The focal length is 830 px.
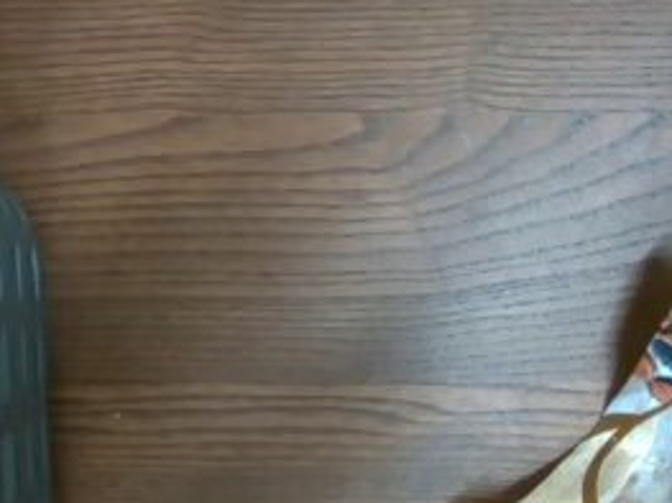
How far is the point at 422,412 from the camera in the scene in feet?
1.223

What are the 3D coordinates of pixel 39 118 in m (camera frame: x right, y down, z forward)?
(-0.136, -0.060, 0.388)

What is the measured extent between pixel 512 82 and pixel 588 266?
8.9 cm

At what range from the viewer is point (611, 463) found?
1.175ft

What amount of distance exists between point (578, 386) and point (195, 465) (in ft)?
0.585

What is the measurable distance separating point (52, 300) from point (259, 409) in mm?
108

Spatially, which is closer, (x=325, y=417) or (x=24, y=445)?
(x=24, y=445)

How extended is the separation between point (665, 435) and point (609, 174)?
0.385 ft

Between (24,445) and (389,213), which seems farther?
(389,213)

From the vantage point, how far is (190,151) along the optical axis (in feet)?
1.261

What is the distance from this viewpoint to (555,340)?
14.68 inches

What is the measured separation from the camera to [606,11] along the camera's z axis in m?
0.382

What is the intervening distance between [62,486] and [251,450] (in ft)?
0.297

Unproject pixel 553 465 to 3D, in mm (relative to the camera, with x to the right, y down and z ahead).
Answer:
(98, 98, 369)

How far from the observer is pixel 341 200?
1.248 feet

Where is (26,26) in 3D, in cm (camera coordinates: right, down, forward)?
(-14.2, -10.2, 39.1)

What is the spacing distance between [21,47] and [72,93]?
32 millimetres

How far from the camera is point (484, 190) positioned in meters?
0.378

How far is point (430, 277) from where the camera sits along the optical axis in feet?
1.236

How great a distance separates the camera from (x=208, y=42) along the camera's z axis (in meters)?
0.387
